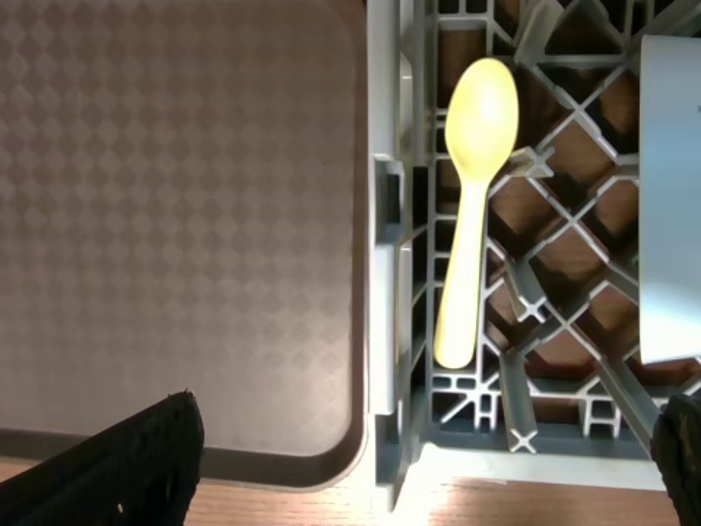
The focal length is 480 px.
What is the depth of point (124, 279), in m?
0.288
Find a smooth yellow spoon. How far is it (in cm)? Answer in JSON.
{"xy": [481, 130], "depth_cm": 21.3}
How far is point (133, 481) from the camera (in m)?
0.077
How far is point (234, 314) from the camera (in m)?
0.284
